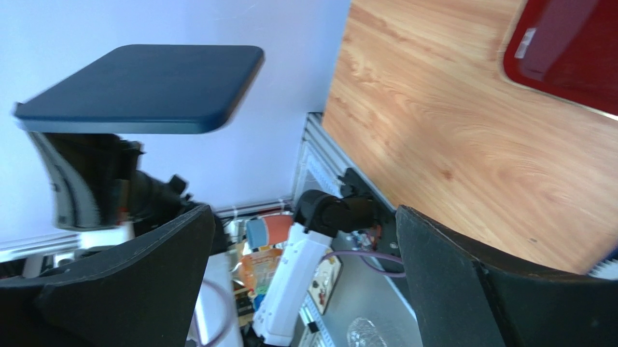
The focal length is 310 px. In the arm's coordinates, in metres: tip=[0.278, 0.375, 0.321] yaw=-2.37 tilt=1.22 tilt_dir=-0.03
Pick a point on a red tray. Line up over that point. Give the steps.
Red tray: at (573, 50)
Where the gripper would land: (598, 166)
Gap right in the image ≈ -0.026 m
Gap up in the image ≈ 0.108 m
Image right, in the arm's axes = (cos(yaw), sin(yaw)) = (cos(-2.37), sin(-2.37)) = (-0.717, -0.697)
Image up, in the arm's axes = (-sin(yaw), cos(yaw)) = (0.697, -0.717)
Move = gap right × image right + gap up × image up = -0.026 × (-0.717, -0.697) + 0.108 × (0.697, -0.717) = (0.094, -0.059) m
Target = tip + move = (0.278, 0.375) + (0.094, -0.059) = (0.372, 0.316) m
Length of the move = √(0.094² + (-0.059)²) = 0.111 m
Lined up to begin with (within 0.02 m)? 0.111 ≥ 0.02, so no
